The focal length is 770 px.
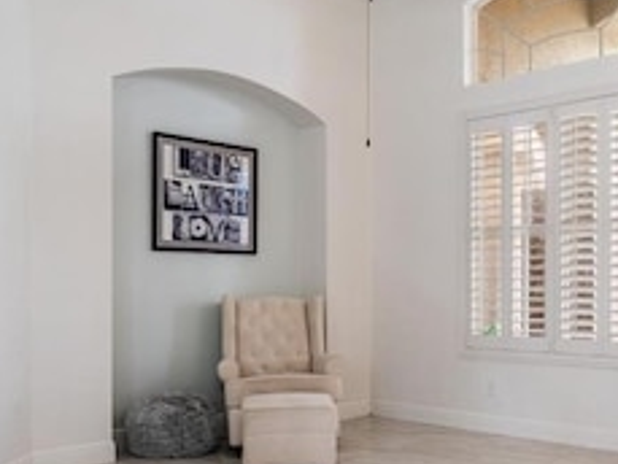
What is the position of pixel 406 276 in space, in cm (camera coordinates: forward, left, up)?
(669, -87, -40)

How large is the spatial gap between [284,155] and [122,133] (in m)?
1.48

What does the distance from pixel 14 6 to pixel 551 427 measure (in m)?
4.45

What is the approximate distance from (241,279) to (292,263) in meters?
0.57

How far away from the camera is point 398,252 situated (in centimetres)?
677

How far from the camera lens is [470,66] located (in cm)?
643

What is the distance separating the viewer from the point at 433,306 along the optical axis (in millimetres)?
6440

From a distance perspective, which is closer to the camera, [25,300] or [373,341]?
[25,300]

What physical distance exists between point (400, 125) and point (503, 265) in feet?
5.40

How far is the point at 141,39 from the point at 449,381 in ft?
11.3

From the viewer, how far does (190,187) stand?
6.28 meters

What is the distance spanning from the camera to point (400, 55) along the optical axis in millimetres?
6919

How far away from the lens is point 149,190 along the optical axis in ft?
20.1

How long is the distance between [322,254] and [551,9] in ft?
8.82

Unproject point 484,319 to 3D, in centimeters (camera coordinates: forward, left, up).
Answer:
(607, -143, -72)

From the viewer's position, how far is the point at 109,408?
534cm

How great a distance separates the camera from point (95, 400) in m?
5.29

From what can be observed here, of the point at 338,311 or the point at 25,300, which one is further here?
the point at 338,311

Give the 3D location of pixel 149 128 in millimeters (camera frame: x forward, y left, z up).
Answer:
(6178, 1138, 740)

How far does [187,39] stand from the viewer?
5954 millimetres

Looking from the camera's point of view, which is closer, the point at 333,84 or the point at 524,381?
the point at 524,381
